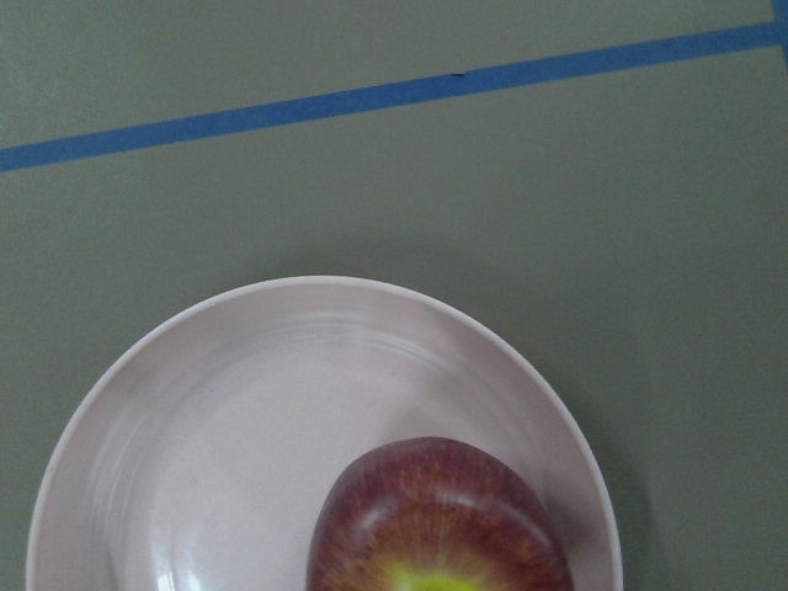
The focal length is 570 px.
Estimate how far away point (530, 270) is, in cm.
22.4
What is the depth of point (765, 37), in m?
0.23
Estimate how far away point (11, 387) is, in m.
0.23
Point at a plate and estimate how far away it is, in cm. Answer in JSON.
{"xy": [198, 461], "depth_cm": 22.1}
